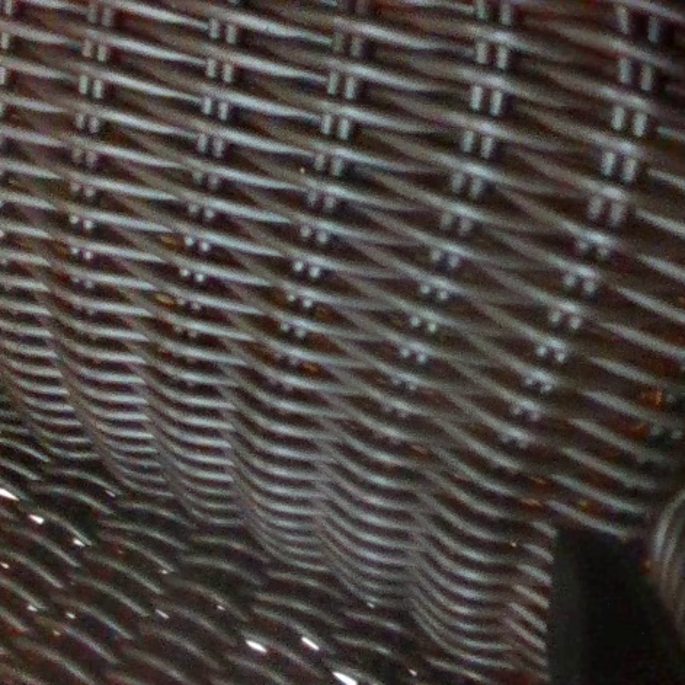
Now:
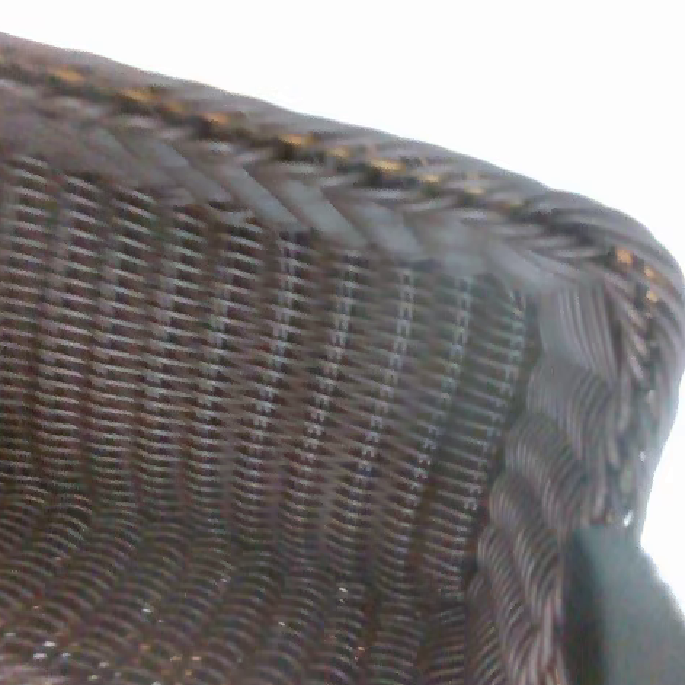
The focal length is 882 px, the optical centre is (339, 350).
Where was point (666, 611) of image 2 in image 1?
on the gripper
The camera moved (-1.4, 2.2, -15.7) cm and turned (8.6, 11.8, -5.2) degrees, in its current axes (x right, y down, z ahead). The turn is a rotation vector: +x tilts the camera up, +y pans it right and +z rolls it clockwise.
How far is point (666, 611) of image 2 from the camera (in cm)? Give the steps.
Same point in image 1: it moves with the camera, so can't triangulate
Depth ≈ 10.0 cm
